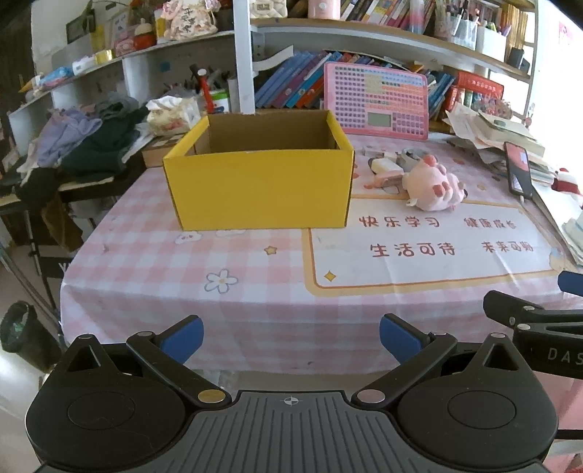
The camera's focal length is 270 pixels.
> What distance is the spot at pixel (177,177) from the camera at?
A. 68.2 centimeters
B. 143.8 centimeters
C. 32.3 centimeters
C. 32.3 centimeters
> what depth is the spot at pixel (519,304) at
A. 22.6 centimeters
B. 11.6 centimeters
B. 11.6 centimeters
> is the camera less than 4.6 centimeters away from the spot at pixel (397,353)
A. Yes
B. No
B. No
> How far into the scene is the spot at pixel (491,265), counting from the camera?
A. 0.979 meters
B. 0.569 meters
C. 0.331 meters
C. 0.331 meters
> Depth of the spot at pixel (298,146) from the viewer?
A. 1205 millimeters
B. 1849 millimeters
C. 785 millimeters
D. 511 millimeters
D. 511 millimeters
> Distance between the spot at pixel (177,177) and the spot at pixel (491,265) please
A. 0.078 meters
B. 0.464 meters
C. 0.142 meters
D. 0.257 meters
B. 0.464 meters
